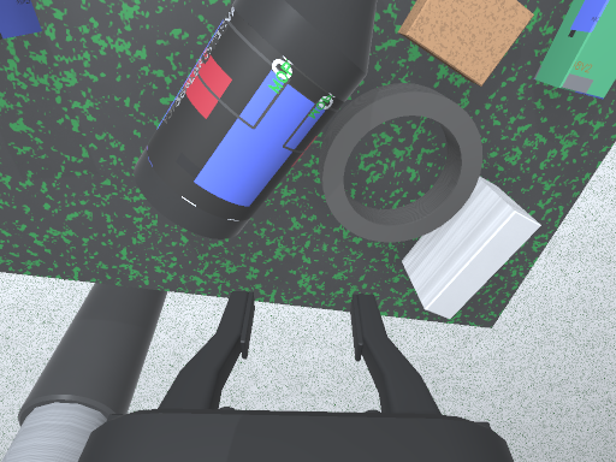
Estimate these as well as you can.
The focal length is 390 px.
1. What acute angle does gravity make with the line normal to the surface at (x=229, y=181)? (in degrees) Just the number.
10
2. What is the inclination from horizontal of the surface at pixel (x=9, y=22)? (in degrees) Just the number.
90
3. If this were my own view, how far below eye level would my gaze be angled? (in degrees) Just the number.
57
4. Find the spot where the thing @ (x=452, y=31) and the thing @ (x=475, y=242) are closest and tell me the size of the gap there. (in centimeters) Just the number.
6.4
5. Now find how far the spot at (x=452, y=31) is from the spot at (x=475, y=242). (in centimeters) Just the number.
12.5
